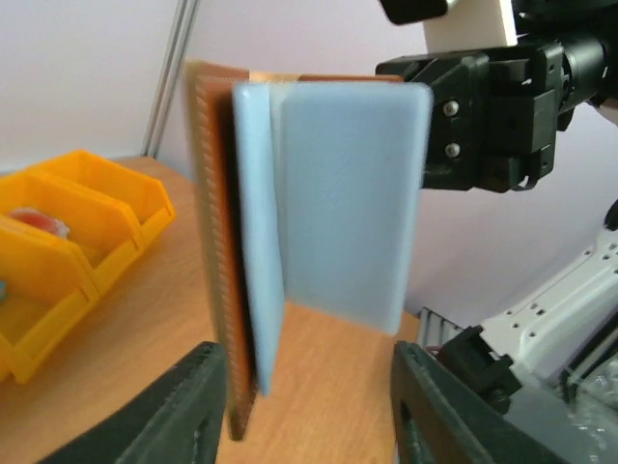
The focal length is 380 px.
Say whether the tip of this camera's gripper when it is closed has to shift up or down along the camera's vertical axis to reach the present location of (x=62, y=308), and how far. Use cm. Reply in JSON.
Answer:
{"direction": "down", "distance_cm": 4.6}

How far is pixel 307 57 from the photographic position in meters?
0.724

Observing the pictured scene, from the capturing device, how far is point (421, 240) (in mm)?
744

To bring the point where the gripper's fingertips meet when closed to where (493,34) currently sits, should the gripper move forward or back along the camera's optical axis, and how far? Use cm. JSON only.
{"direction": "forward", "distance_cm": 8.6}

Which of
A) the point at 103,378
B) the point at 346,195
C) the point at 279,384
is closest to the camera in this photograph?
the point at 346,195

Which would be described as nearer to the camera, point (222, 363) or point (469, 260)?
point (222, 363)

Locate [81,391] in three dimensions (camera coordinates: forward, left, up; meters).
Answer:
(0.356, 0.214, -0.155)

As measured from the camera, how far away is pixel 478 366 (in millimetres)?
420

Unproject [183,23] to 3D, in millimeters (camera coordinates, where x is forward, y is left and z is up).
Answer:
(778, 253, 426)

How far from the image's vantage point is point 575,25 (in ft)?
0.720

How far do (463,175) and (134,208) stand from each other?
559mm

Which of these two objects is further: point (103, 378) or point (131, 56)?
point (131, 56)

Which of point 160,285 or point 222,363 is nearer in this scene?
point 222,363

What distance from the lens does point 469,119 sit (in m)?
0.180

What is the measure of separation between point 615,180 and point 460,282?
303 millimetres

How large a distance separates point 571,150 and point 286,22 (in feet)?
1.811

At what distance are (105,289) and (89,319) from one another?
3.7cm

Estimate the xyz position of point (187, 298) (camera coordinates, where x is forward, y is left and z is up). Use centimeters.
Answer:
(52.5, 16.4, -9.6)

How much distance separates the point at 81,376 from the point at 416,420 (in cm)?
39.4

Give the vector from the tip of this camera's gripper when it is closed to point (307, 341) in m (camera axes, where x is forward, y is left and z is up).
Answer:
(0.454, -0.002, -0.130)

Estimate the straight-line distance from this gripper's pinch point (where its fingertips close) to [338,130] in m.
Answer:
0.063

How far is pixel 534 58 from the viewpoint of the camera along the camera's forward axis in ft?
0.546

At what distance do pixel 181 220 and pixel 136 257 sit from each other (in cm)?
18.9

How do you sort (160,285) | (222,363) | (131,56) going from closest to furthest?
(222,363) < (160,285) < (131,56)

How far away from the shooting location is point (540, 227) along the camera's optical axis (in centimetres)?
66.2

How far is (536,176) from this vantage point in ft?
0.608

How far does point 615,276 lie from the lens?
391 mm
